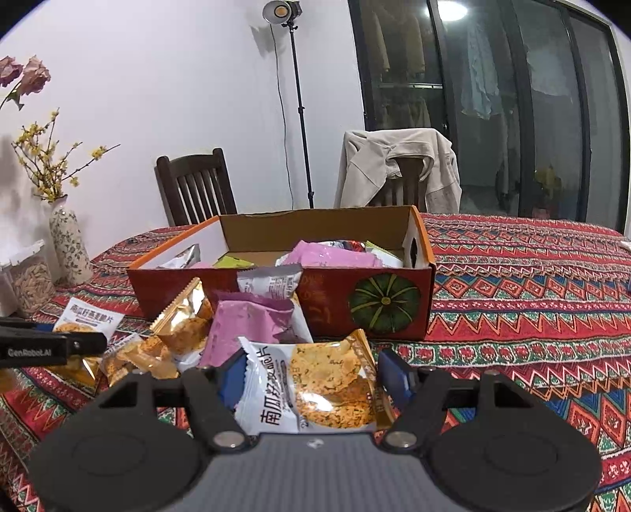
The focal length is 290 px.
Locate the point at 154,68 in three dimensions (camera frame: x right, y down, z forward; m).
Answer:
(-0.570, -0.760, 0.696)

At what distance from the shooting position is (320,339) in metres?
0.258

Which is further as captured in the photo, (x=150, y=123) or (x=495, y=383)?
(x=150, y=123)

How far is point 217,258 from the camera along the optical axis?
0.472 meters

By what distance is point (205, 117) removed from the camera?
3.376 feet

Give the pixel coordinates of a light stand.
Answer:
(301, 110)

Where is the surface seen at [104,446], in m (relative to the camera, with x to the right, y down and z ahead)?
(-0.045, 0.034, 0.043)

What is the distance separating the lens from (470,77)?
1.652m

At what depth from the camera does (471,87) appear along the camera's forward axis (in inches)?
66.62

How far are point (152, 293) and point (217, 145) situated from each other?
107.9 cm

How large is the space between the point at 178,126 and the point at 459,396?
45.82 inches

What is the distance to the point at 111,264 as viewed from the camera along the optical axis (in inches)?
21.45

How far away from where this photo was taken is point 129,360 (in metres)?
0.222

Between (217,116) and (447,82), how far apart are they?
1.496 meters

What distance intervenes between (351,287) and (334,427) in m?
0.133

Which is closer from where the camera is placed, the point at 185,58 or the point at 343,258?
the point at 343,258

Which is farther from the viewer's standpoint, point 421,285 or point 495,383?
point 421,285

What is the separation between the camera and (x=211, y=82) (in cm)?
102.4
